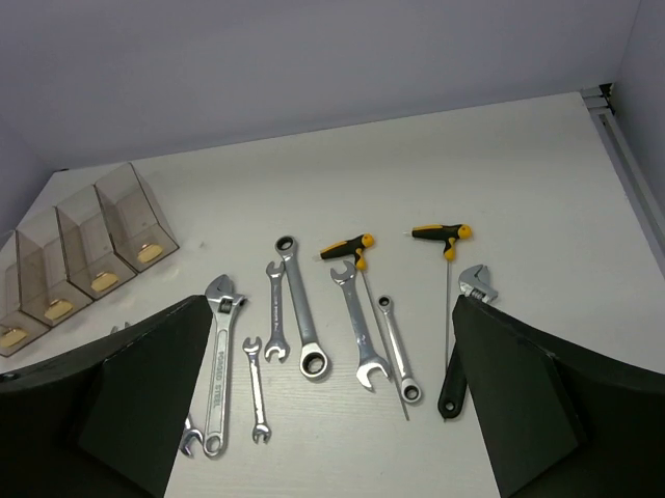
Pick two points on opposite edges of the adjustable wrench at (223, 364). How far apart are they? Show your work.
Physical span ≈ 23.9 cm
Edge pixels: (223, 450), (225, 275)
Apparent span = √((225 − 223)² + (450 − 275)²) = 175 px
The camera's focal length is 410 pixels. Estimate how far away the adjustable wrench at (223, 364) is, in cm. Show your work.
Depth = focal length × physical span ÷ apparent span = 410 × 23.9 ÷ 175 = 56.0 cm
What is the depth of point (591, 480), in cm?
7.1
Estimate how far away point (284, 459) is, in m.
0.44
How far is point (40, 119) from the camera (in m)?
0.86
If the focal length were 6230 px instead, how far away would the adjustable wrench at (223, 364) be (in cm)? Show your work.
Depth = focal length × physical span ÷ apparent span = 6230 × 23.9 ÷ 175 = 850.8 cm
